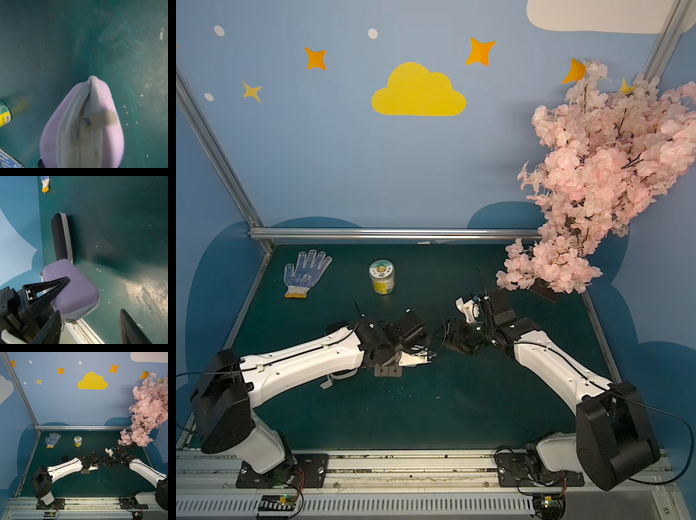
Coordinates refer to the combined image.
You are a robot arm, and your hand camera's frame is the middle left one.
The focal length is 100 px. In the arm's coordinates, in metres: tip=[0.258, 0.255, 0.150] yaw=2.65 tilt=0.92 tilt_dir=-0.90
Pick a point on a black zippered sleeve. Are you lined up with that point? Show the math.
Black zippered sleeve: at (61, 239)
Going straight down, the gripper lands at: (149, 282)
Error right in the picture ≈ -0.259 m
Error up in the picture ≈ 0.076 m
Picture right, in the arm's axes = (cos(yaw), sin(yaw)) = (cos(2.65), sin(2.65)) = (-0.882, 0.472)
Picture up, in the arm's axes = (-sin(yaw), cos(yaw)) = (-0.472, -0.882)
Move = error right × picture right + error up × picture up = -0.259 × (-0.882, 0.472) + 0.076 × (-0.472, -0.882) = (0.193, -0.189) m
Target = tip + move = (0.258, 0.255) + (0.193, -0.189) = (0.451, 0.066) m
Length of the move = √(0.193² + (-0.189)²) = 0.270 m
Lined up (within 0.02 m)? 0.270 ≥ 0.02, so no
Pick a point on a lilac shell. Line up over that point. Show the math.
Lilac shell: at (77, 293)
Going straight down, the gripper lands at: (149, 282)
Error right in the picture ≈ -0.069 m
Error up in the picture ≈ -0.013 m
Picture right, in the arm's axes = (cos(yaw), sin(yaw)) = (cos(2.65), sin(2.65)) = (-0.882, 0.472)
Picture up, in the arm's axes = (-sin(yaw), cos(yaw)) = (-0.472, -0.882)
Move = error right × picture right + error up × picture up = -0.069 × (-0.882, 0.472) + (-0.013) × (-0.472, -0.882) = (0.067, -0.021) m
Target = tip + move = (0.258, 0.255) + (0.067, -0.021) = (0.325, 0.234) m
Length of the move = √(0.067² + (-0.021)²) = 0.070 m
Lined up before the move (within 0.02 m)? 0.070 ≥ 0.02, so no
